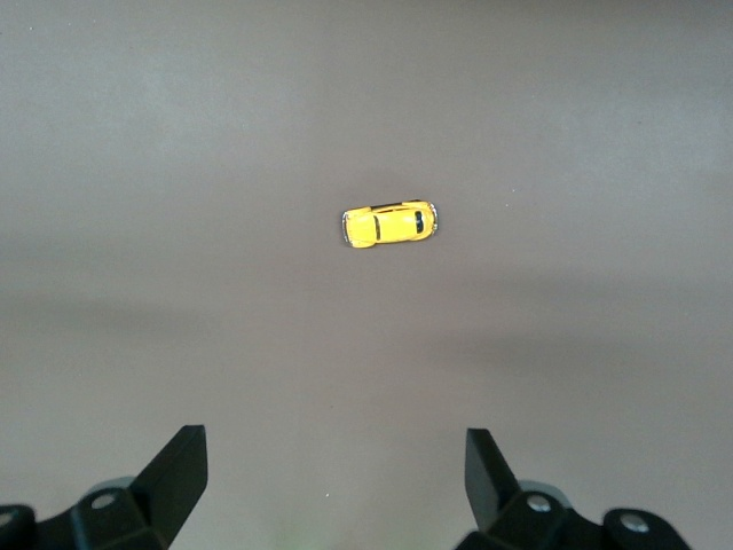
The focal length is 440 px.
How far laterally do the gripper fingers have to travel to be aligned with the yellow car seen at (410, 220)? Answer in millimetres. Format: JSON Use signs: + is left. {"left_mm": -62}
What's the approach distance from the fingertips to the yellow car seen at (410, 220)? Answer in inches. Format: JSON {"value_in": 14.3}
